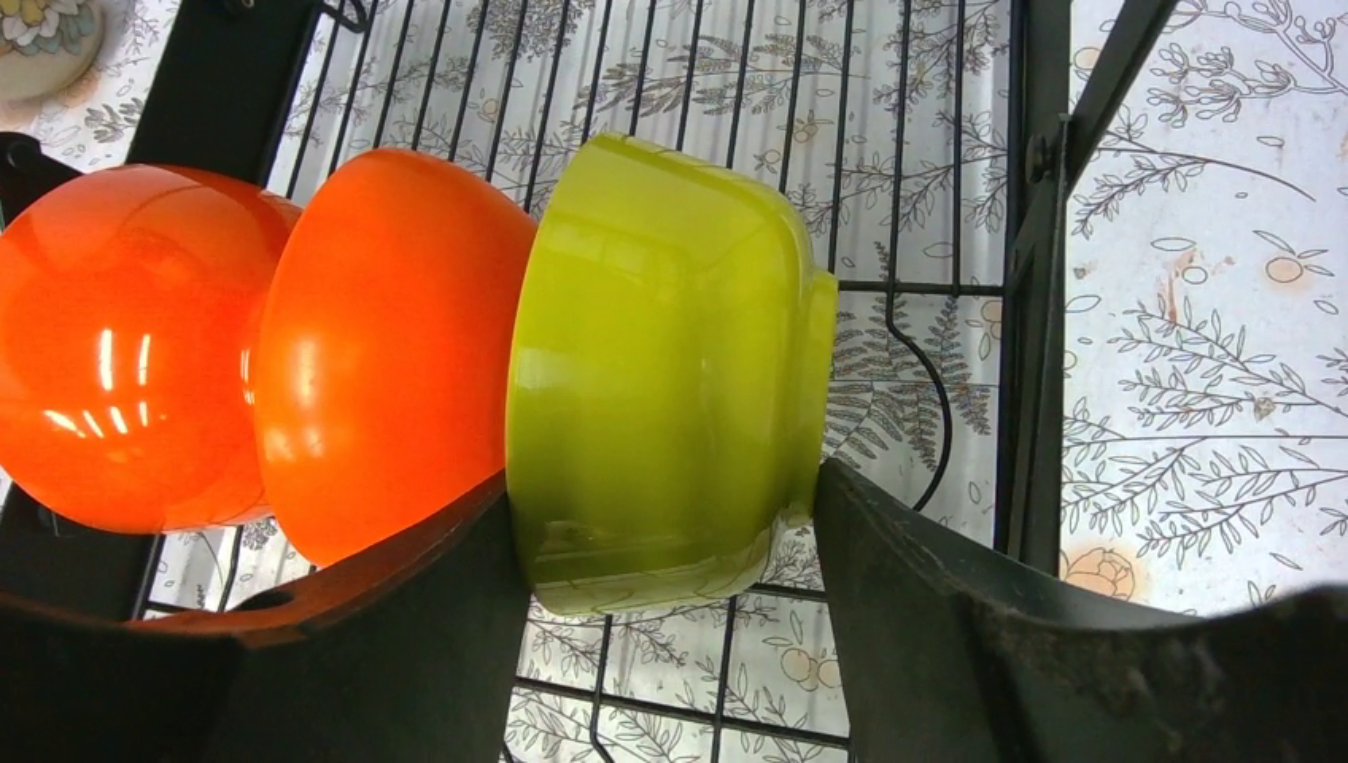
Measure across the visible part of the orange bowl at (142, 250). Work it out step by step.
True size ≈ 9.5 cm
Edges: (113, 530), (156, 167)
Size in pixels = sqrt((156 - 113)^2 + (530 - 167)^2) = 366 px
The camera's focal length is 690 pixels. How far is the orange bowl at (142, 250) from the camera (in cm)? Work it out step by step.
Depth = focal length * true size / size in pixels = 690 * 9.5 / 366 = 17.9 cm
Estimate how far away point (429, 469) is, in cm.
13.5
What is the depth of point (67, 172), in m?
0.205
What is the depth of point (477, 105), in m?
0.288
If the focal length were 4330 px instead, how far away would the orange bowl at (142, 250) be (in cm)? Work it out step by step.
Depth = focal length * true size / size in pixels = 4330 * 9.5 / 366 = 112.4 cm
